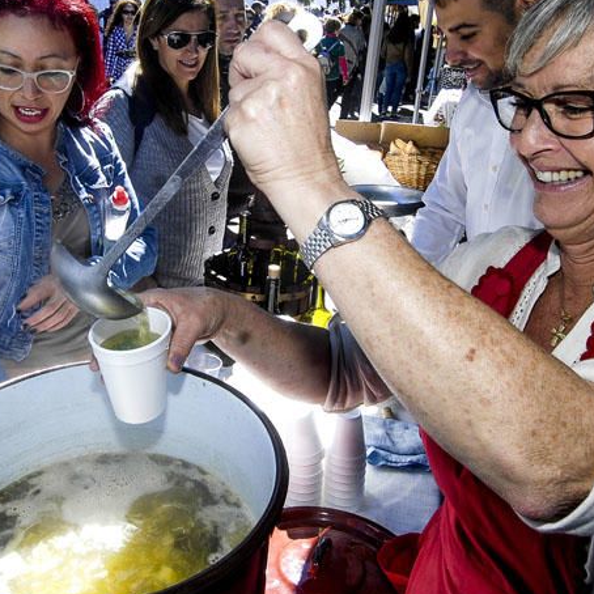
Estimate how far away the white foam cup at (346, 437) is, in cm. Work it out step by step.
Edges: (347, 412), (347, 462)
Physical size ~ 12.0 cm
Size in pixels = 462 - 412 = 50 px
Focal length ~ 650 px
Distance = focal length * physical size / size in pixels = 650 * 12.0 / 50 = 156.0 cm
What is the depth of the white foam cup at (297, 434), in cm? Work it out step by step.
Edges: (305, 411), (305, 462)
Physical size ~ 12.2 cm
Size in pixels = 462 - 411 = 51 px
Distance = focal length * physical size / size in pixels = 650 * 12.2 / 51 = 155.5 cm
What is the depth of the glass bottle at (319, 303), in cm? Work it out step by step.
Edges: (315, 278), (304, 321)
Physical size ~ 20.2 cm
Size in pixels = sqrt((315 - 304)**2 + (321 - 278)**2) = 44 px
Distance = focal length * physical size / size in pixels = 650 * 20.2 / 44 = 298.4 cm
